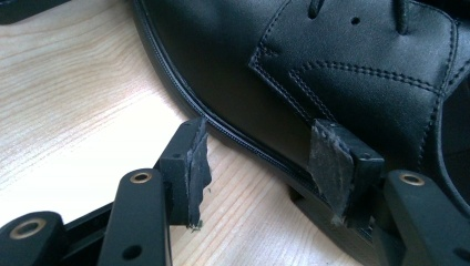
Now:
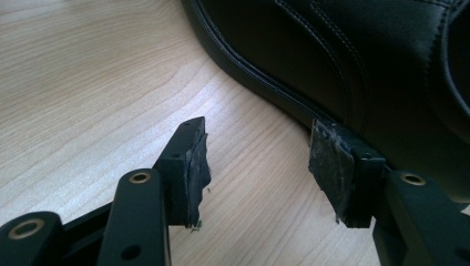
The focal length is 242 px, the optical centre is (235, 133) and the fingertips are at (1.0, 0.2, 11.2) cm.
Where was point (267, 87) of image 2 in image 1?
[245, 146]
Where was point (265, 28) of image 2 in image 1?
[239, 90]
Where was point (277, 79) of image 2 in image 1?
[255, 139]
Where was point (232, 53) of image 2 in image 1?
[204, 110]
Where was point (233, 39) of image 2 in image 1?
[205, 96]
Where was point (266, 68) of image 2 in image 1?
[243, 127]
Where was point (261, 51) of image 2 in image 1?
[236, 111]
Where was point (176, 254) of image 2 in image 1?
out of view
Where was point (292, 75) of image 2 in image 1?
[270, 139]
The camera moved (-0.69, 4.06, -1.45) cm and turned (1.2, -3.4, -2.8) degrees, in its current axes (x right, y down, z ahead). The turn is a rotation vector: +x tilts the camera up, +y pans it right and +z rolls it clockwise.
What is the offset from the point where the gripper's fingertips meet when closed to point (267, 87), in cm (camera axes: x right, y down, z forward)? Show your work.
Match in image 1: (245, 146)
Lens distortion: small
Corrected for the turn = (245, 146) rotated by (-1.2, 3.4, 2.8) degrees = (259, 152)
Disparity in y = 152 − 87 = 65 px
Pixels from centre = 152 − 133 = 19 px
Depth = (focal length × move down − pixels from centre × move ahead) ÷ disparity = (242 × 4.06 − 19 × (-1.45)) ÷ 65 = (982.52 − (-27.55)) ÷ 65 = 1010.07 ÷ 65 = 15.5 cm
Right of the camera = (x − centre x) × depth ÷ focal length = (267 − 235) × 15.5 ÷ 242 = 2.0 cm
Down from the camera = (y − centre y) × depth ÷ focal length = (87 − 133) × 15.5 ÷ 242 = -2.9 cm
Offset = (right, down, depth) − fingertips = (2.0, -2.9, 15.5) − (1.0, 0.2, 11.2) = (1.0, -3.1, 4.3) cm
Would closing now pinch that exact spot? no
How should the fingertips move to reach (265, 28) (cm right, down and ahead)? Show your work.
Match in image 1: (239, 90)
Lens distortion: small
Corrected for the turn = (239, 90) rotated by (-1.2, 3.4, 2.8) degrees = (255, 96)
Disparity in y = 96 − 28 = 68 px
Pixels from centre = 96 − 133 = -37 px
Depth = (focal length × move down − pixels from centre × move ahead) ÷ disparity = (242 × 4.06 − (-37) × (-1.45)) ÷ 68 = (982.52 − 53.65) ÷ 68 = 928.87 ÷ 68 = 13.7 cm
Right of the camera = (x − centre x) × depth ÷ focal length = (265 − 235) × 13.7 ÷ 242 = 1.7 cm
Down from the camera = (y − centre y) × depth ÷ focal length = (28 − 133) × 13.7 ÷ 242 = -5.9 cm
Offset = (right, down, depth) − fingertips = (1.7, -5.9, 13.7) − (1.0, 0.2, 11.2) = (0.7, -6.1, 2.5) cm
Would closing now pinch that exact spot? no
